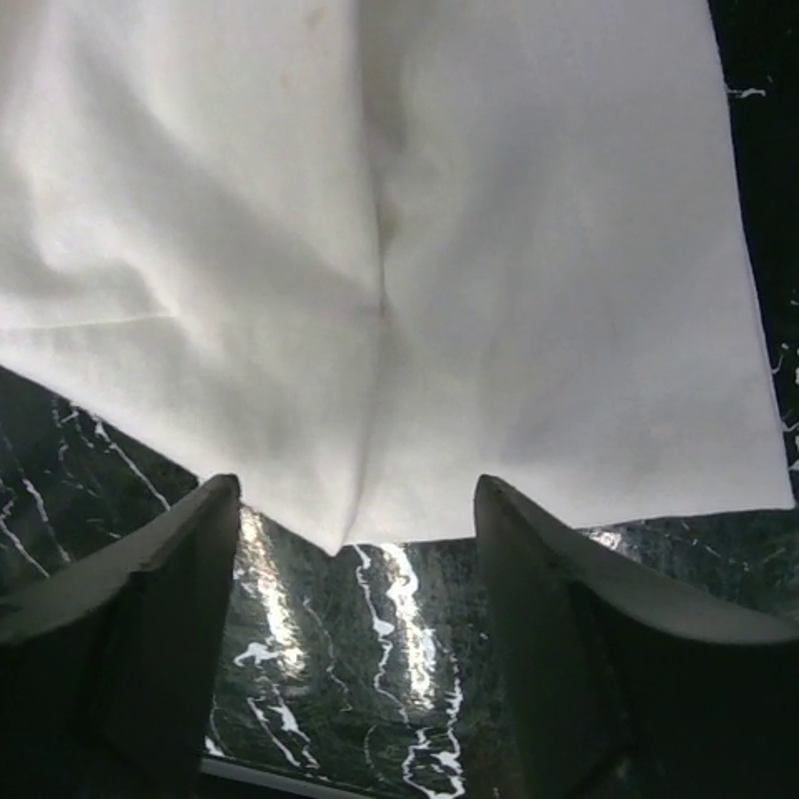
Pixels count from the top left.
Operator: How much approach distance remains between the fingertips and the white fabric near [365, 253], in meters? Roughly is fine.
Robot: roughly 0.03 meters
